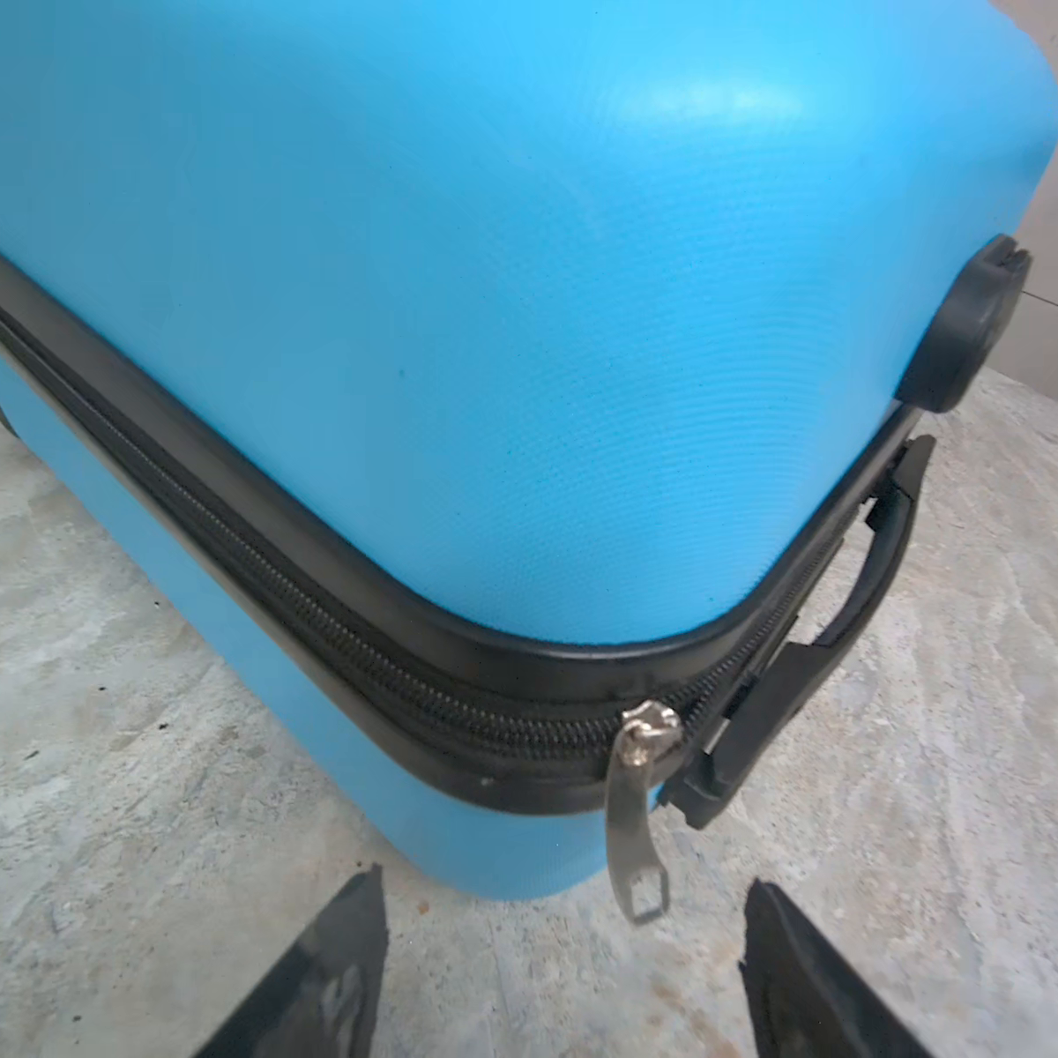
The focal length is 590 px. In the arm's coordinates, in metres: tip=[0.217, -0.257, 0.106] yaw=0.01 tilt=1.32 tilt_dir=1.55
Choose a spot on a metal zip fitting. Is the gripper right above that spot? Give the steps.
Metal zip fitting: pixel (653, 729)
Spot straight below the gripper: below the image
Offset right in the image ≈ 0.015 m
Offset up in the image ≈ 0.022 m
Image right, in the arm's axes = (cos(yaw), sin(yaw)) = (cos(0.01), sin(0.01)) = (1.000, 0.010)
Image up, in the arm's axes = (-sin(yaw), cos(yaw)) = (-0.010, 1.000)
Move = offset right * image right + offset up * image up = 0.015 * (1.000, 0.010) + 0.022 * (-0.010, 1.000) = (0.015, 0.022) m
Target = tip + move = (0.217, -0.257) + (0.015, 0.022) = (0.232, -0.235) m
Length of the move = sqrt(0.015^2 + 0.022^2) = 0.027 m
Lined up (within 0.02 m)? 0.027 >= 0.02, so no
